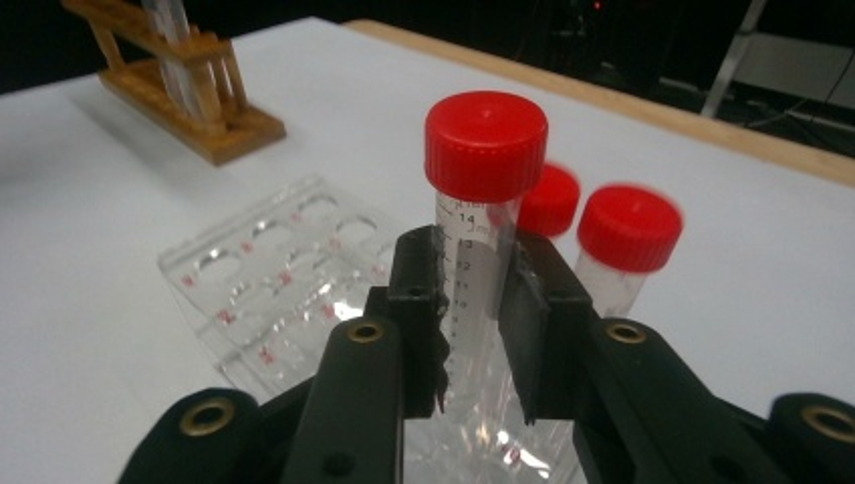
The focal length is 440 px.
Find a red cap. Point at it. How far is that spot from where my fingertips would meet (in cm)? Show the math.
Where the fingertips would meet: pixel (461, 267), depth ≈ 11.2 cm
Red cap: pixel (484, 152), depth ≈ 5.8 cm
Forward = object depth - fingertip depth = 5.8 - 11.2 = -5.4 cm
Right of the fingertips ≈ -0.1 cm
Down from the fingertips ≈ -1.8 cm
Total distance = √(forward² + right² + down²) = √((-5.4)² + (-0.1)² + (-1.8)²) = 5.7 cm
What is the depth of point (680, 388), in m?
0.057
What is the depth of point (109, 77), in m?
0.447
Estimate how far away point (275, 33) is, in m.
0.599
